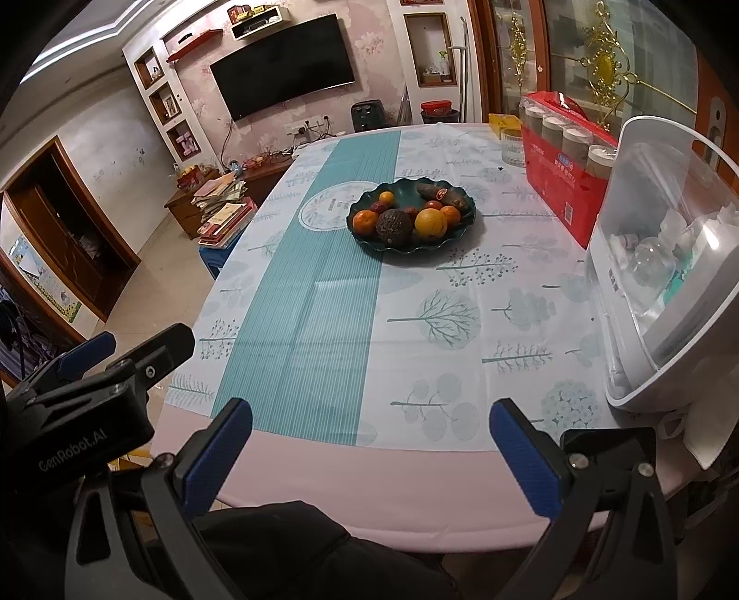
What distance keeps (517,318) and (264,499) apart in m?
0.403

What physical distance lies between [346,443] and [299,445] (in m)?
0.060

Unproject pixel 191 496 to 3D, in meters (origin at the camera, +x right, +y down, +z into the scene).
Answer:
(-0.057, 0.057, 0.063)

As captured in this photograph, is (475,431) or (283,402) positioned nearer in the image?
(475,431)

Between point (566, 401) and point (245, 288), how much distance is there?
21.76 inches

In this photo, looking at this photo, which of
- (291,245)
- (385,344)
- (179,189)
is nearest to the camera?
(385,344)

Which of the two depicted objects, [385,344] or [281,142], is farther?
[281,142]

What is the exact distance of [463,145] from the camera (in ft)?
2.269

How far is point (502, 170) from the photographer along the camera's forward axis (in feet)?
1.879

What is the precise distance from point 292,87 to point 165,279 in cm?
196.6

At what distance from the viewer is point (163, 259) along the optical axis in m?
2.299

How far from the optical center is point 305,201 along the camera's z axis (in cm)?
65.0

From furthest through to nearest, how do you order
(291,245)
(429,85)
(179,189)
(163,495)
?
(179,189), (429,85), (291,245), (163,495)

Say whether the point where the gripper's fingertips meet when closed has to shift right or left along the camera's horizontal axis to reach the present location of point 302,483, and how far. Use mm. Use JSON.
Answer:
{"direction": "left", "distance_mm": 81}

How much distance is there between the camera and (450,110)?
56.41 inches

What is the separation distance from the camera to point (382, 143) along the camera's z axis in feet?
2.585

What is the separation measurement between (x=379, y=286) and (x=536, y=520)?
383mm

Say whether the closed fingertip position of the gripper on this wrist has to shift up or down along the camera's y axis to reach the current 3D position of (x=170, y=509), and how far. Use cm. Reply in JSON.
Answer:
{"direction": "down", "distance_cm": 1.6}

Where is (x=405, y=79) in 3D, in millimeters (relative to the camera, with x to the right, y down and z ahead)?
(244, -1708, 1471)

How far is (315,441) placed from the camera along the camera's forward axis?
1.026ft

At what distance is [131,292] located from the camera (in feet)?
7.072

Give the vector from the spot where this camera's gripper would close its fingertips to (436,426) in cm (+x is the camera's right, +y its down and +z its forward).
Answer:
(7.2, 8.5, 16.6)

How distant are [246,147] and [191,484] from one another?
275.0 centimetres

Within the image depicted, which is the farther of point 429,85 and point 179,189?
point 179,189

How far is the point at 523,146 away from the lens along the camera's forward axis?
462mm

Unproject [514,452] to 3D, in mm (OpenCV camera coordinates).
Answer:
(55, 52, 90)

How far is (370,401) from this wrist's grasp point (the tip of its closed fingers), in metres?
0.210
